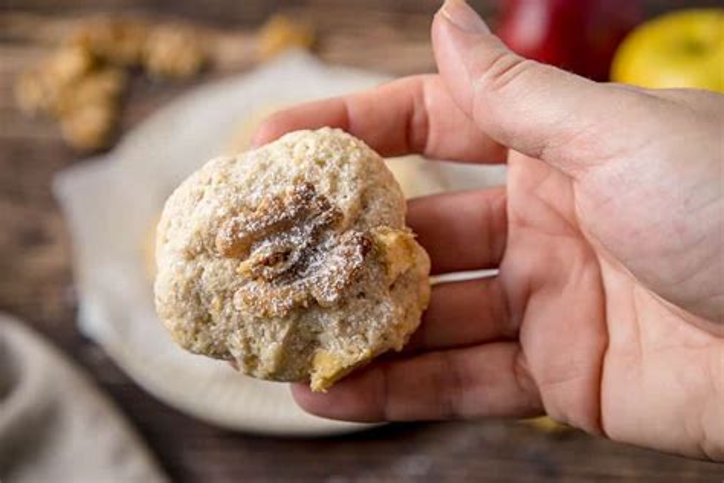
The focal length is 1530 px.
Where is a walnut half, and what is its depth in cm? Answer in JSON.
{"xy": [292, 252], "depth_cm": 36.2}
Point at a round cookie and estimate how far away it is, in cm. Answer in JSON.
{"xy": [292, 260], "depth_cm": 36.2}
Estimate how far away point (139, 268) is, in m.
0.517
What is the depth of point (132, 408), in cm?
50.4
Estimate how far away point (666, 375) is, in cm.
38.5
